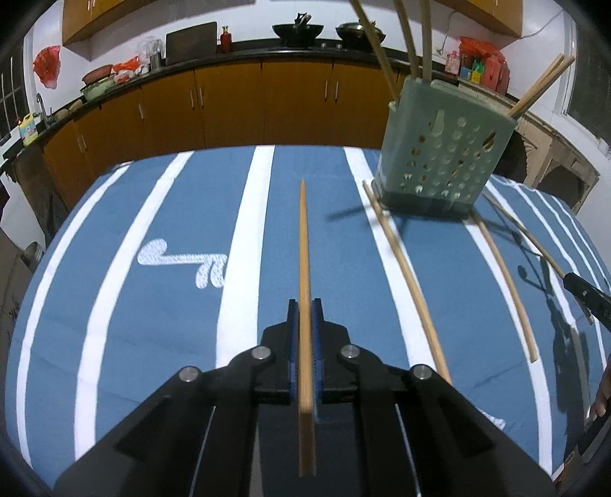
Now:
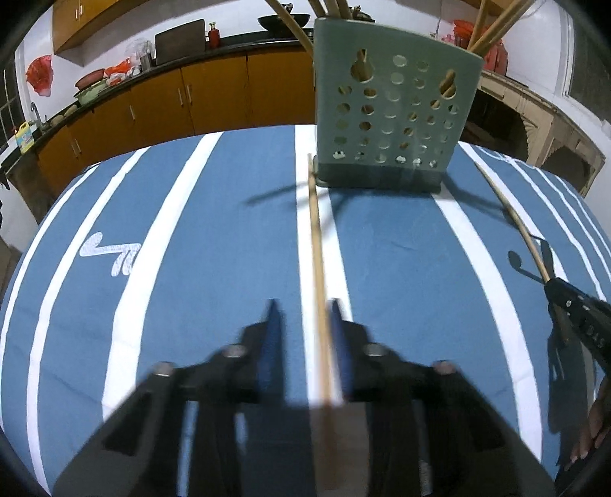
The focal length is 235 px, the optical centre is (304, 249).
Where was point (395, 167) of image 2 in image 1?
[441, 199]
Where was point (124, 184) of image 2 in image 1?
[176, 190]
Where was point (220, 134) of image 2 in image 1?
[273, 148]
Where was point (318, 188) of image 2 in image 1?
[383, 211]
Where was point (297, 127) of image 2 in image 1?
[345, 149]
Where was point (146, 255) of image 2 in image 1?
[237, 268]
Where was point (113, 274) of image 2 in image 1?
[200, 286]
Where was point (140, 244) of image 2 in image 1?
[226, 255]
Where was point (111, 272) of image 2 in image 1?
[195, 283]
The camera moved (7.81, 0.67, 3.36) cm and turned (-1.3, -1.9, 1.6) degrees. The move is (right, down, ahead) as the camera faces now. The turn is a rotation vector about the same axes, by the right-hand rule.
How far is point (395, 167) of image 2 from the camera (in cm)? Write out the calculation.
Match in image 1: (441, 199)
Lens distortion: too large to triangulate
Depth by eye ≈ 18.8 cm
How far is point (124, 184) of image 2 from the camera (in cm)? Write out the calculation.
Match in image 1: (176, 190)
Lens distortion: too large to triangulate
Depth by eye ≈ 22.8 cm
